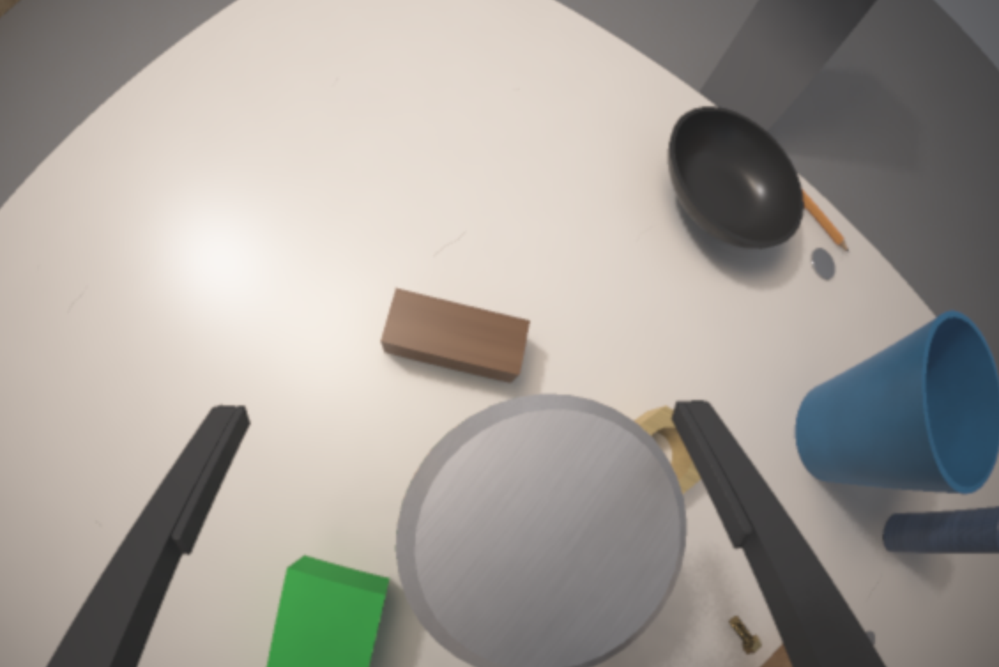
- The bowl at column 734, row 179 left of the gripper? (Y/N)
= N.
- Tell me which way, left or right, the TCP should go for the bolt.
= right
- How far away from the fingertips is the cup at column 890, row 414? Give it in millimetres.
= 187
- Give me the side offset to the can at column 541, row 536, measured from the fingertips. Give it in millimetres.
= right 16
- how should the end effector move to reach the block at column 322, row 636, relative to itself
Give it in millimetres.
= left 52, down 115 and forward 0
- how far r the fingers from the pencil
Give it in millimetres.
= 299
